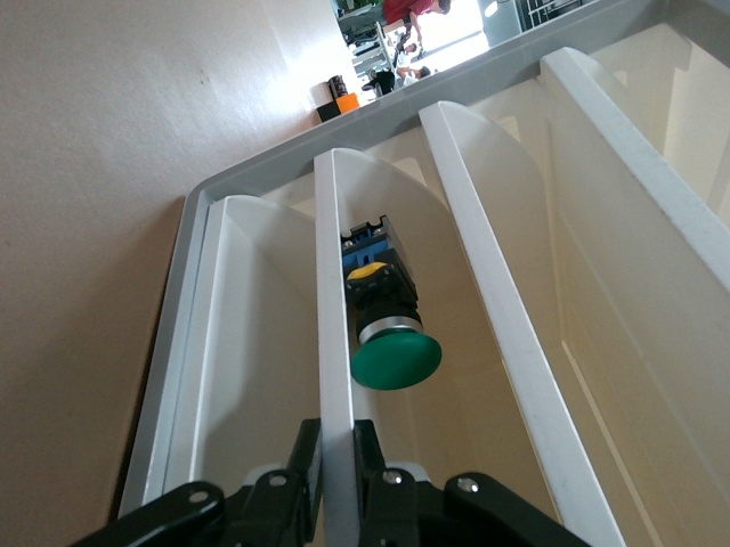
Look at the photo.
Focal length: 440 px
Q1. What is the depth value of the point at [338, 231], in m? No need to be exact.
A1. 0.21 meters.

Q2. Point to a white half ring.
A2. No white half ring in this image.

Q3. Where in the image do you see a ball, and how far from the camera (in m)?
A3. No ball in this image.

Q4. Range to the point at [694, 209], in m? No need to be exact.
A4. 0.15 meters.

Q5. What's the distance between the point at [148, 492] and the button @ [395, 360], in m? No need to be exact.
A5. 0.10 meters.

